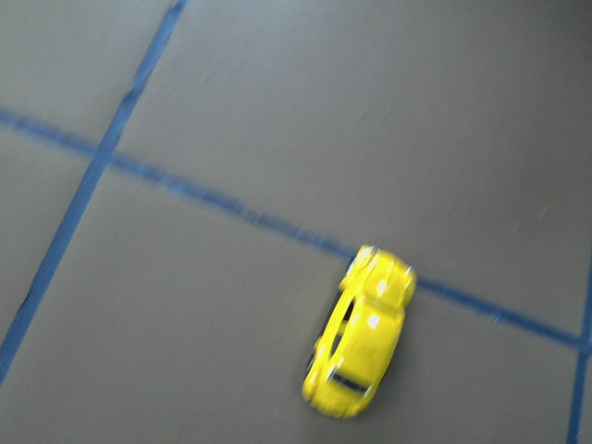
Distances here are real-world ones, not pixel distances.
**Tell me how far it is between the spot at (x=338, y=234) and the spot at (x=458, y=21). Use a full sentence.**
In the real scene, the spot at (x=338, y=234) and the spot at (x=458, y=21) are separated by 231 mm, point to point.

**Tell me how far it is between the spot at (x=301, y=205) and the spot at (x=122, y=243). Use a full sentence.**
In the real scene, the spot at (x=301, y=205) and the spot at (x=122, y=243) are separated by 125 mm, point to point.

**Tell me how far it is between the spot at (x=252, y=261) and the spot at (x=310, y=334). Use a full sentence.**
In the real scene, the spot at (x=252, y=261) and the spot at (x=310, y=334) are separated by 64 mm, point to point.

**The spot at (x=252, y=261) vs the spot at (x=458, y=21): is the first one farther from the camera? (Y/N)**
N

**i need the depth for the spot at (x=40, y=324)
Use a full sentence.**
The spot at (x=40, y=324) appears at a camera distance of 261 mm.

